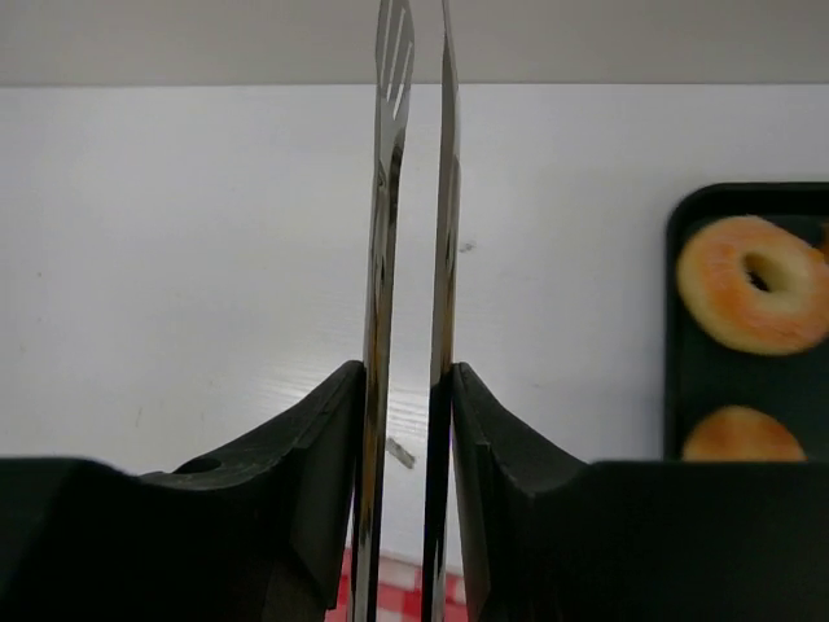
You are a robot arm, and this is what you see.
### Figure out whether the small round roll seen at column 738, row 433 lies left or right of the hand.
right

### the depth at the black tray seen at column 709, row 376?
351 mm

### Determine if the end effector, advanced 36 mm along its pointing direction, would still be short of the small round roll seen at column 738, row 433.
yep

